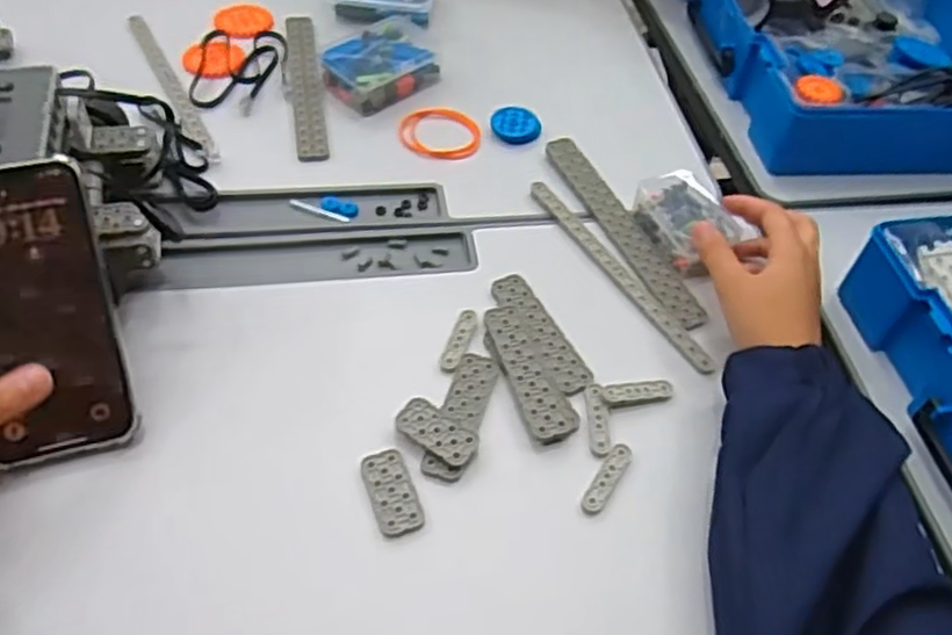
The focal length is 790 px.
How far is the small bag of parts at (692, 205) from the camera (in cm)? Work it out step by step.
Edge pixels: (637, 190), (759, 236)
Actual span ≈ 9.6 cm
Apparent span = √((759 − 637)² + (236 − 190)²) = 130 px
Distance = focal length × actual span / apparent span = 790 × 9.6 / 130 = 58.3 cm
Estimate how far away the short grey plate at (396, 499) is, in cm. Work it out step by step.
Edge pixels: (377, 452), (406, 535)
Actual span ≈ 5.0 cm
Apparent span = √((406 − 377)² + (535 − 452)²) = 88 px
Distance = focal length × actual span / apparent span = 790 × 5.0 / 88 = 44.9 cm
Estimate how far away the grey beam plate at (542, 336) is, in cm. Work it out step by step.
Edge pixels: (501, 278), (584, 390)
Actual span ≈ 9.2 cm
Apparent span = √((584 − 501)² + (390 − 278)²) = 139 px
Distance = focal length × actual span / apparent span = 790 × 9.2 / 139 = 52.3 cm
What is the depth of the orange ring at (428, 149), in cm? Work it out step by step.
Edge pixels: (397, 131), (481, 136)
Actual span ≈ 6.9 cm
Apparent span = √((481 − 397)² + (136 − 131)²) = 84 px
Distance = focal length × actual span / apparent span = 790 × 6.9 / 84 = 64.9 cm
